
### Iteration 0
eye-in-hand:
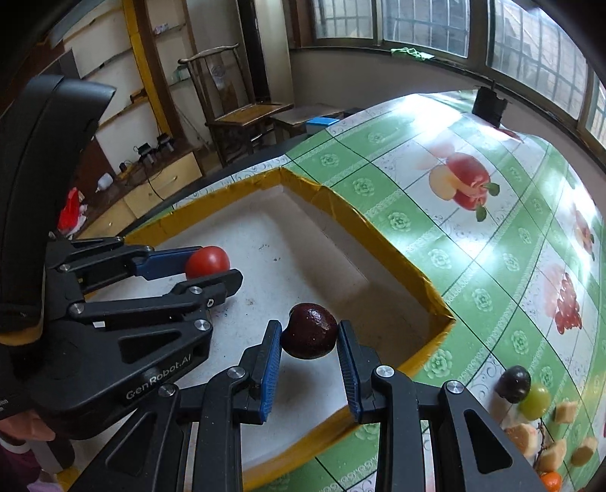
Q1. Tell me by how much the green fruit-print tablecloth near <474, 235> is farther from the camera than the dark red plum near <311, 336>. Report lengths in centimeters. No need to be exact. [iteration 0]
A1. 7 centimeters.


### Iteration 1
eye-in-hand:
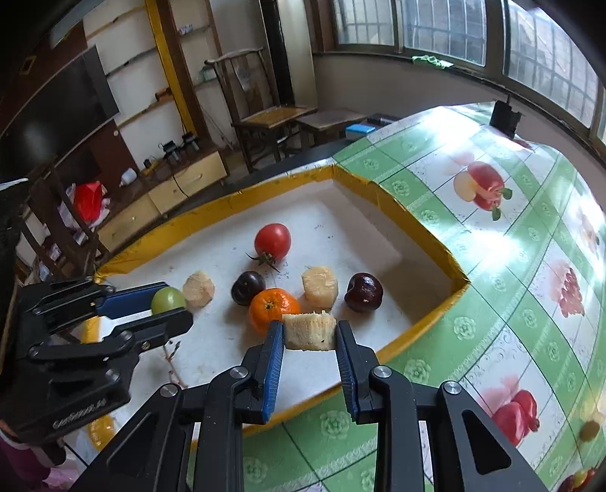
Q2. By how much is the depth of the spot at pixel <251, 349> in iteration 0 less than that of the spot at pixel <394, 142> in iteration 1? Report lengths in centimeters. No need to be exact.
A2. 17 centimeters.

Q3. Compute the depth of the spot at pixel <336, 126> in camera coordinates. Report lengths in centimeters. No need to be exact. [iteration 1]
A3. 107 centimeters.


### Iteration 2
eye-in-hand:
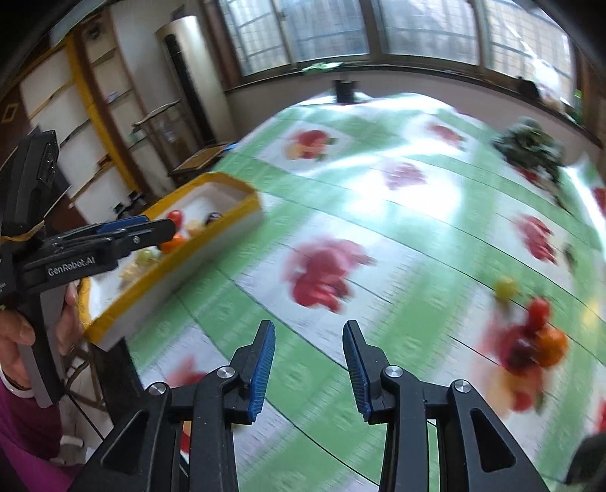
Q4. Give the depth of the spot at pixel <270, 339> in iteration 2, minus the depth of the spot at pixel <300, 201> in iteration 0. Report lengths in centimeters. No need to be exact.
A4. -9 centimeters.

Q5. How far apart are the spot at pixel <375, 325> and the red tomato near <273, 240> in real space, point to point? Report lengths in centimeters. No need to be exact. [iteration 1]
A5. 10 centimeters.


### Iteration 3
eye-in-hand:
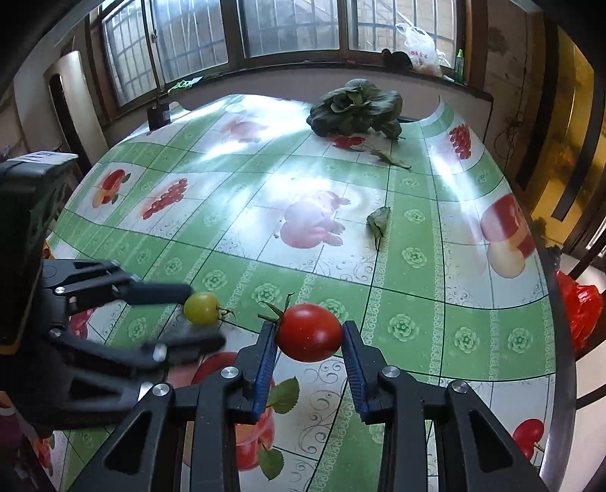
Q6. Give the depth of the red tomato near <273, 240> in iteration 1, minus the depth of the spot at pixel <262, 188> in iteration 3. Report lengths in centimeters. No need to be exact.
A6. -8 centimeters.


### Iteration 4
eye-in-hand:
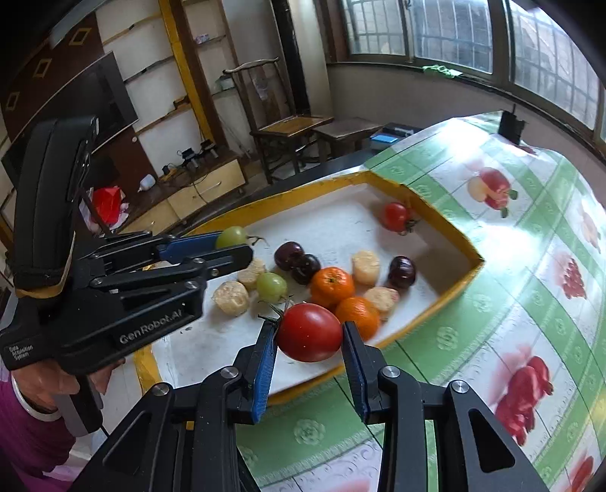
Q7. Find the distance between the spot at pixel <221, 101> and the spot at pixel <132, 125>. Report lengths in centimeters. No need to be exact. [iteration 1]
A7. 75 centimeters.

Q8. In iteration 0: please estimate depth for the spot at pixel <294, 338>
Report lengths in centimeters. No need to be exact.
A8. 11 centimeters.

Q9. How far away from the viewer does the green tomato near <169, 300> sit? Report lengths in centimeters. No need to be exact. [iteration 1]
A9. 13 centimeters.

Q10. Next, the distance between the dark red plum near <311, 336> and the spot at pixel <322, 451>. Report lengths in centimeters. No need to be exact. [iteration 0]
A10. 6 centimeters.

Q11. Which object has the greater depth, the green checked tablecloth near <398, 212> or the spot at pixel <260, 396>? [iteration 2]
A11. The green checked tablecloth near <398, 212>.

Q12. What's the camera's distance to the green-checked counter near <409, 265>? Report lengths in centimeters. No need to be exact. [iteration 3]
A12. 18 centimeters.

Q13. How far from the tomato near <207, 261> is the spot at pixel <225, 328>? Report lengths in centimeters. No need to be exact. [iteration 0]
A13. 5 centimeters.

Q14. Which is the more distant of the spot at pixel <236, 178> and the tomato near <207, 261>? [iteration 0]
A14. The spot at pixel <236, 178>.

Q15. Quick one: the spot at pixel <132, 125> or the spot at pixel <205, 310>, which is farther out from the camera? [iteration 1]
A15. The spot at pixel <132, 125>.

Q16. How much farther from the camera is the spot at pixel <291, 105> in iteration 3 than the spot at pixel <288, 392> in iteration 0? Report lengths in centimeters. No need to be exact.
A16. 30 centimeters.

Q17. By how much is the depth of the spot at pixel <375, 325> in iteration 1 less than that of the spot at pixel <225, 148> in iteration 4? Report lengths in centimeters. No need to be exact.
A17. 145 centimeters.

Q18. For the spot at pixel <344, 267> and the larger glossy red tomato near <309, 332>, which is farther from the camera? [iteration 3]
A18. The spot at pixel <344, 267>.

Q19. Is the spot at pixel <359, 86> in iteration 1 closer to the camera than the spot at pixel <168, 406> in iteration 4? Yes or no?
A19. No.

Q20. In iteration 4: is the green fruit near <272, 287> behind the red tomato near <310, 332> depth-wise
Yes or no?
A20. Yes.

